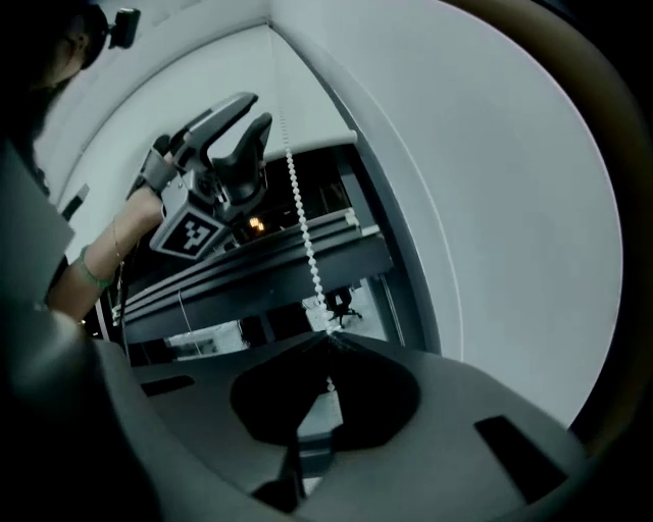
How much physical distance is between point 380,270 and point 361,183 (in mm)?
165

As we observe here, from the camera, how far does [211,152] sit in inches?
4.76

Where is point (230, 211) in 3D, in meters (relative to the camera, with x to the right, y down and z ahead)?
(-0.106, -0.051, 0.148)

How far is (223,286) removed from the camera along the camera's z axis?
25.8 cm

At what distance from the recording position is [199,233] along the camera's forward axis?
12.3cm

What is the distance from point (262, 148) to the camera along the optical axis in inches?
6.18

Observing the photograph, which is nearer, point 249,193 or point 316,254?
point 249,193

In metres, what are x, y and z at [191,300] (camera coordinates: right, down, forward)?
(-0.284, 0.087, 0.253)

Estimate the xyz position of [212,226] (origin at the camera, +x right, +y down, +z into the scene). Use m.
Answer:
(-0.114, -0.031, 0.131)

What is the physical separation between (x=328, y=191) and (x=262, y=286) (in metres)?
0.215

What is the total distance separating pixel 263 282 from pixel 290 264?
6.0 centimetres

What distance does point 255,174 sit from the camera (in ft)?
0.505

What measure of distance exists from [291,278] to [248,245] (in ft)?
0.328

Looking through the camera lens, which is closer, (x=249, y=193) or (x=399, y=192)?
(x=249, y=193)

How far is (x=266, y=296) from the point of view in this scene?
0.262m

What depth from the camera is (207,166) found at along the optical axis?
133 millimetres

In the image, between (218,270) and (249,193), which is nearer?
(249,193)

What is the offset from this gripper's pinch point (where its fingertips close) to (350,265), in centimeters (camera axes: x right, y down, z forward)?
(4.7, -4.0, 16.3)

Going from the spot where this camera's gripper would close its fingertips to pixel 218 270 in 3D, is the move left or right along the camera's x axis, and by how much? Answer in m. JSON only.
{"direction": "left", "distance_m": 0.199}

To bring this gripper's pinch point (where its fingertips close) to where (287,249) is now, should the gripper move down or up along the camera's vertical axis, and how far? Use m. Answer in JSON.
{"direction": "up", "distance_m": 0.069}

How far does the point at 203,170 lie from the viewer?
0.131 metres

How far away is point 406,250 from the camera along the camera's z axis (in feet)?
0.762

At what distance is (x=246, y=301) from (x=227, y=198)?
0.189 meters

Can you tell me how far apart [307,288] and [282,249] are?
80mm

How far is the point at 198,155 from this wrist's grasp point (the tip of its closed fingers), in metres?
0.204
